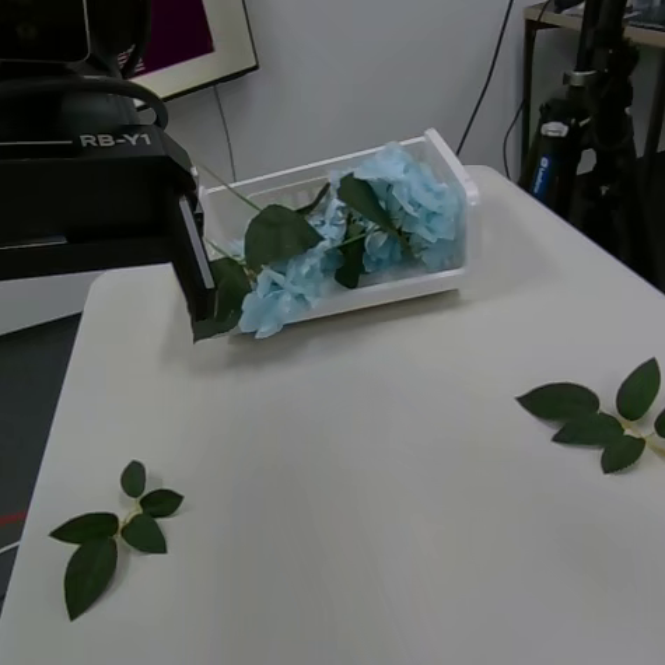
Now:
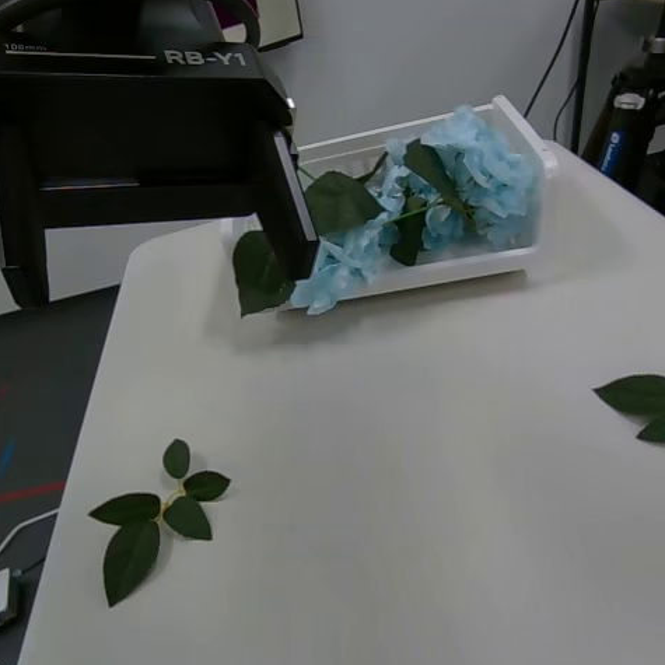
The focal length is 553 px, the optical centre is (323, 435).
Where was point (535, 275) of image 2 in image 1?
[466, 293]
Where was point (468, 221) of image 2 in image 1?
[405, 246]
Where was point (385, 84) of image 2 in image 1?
[340, 110]
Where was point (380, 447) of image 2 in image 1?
[322, 459]
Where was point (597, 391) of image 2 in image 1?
[518, 399]
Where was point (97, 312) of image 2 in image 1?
[66, 338]
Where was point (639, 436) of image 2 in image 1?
[554, 438]
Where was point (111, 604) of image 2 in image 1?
[72, 617]
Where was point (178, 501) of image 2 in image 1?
[135, 519]
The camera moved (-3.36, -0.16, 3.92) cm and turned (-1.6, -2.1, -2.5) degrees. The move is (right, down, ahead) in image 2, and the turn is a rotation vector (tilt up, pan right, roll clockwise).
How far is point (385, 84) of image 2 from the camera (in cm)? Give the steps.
In image 1: (340, 110)
Lens distortion: small
Corrected for the turn = (340, 110) rotated by (1.6, 2.1, 2.5) degrees = (376, 90)
Shift in x = 376 - 385 = -9 px, too small to triangulate
Depth by eye: about 198.2 cm
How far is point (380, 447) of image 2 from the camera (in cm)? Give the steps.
In image 1: (322, 459)
Lens distortion: small
Corrected for the turn = (322, 459) rotated by (1.6, 2.1, 2.5) degrees = (342, 444)
Shift in x = 342 - 380 = -38 px
Pixels from centre = 342 - 323 = 19 px
Depth = (focal length * move right - pixels from centre * move ahead) / shift = (553 * (-3.36) - 19 * 3.92) / (-38) = (-1858.08 - 74.48) / (-38) = -1932.56 / (-38) = 50.9 cm
